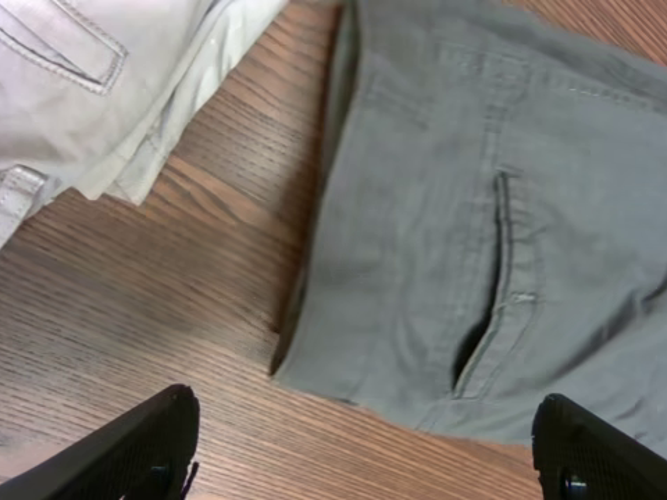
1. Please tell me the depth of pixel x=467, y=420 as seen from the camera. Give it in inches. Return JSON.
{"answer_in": 11.5}
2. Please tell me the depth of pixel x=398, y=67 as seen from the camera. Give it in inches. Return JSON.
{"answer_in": 9.6}
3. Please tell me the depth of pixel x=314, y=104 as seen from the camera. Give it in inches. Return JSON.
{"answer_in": 9.4}
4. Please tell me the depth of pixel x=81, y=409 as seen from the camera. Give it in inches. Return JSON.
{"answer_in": 9.5}
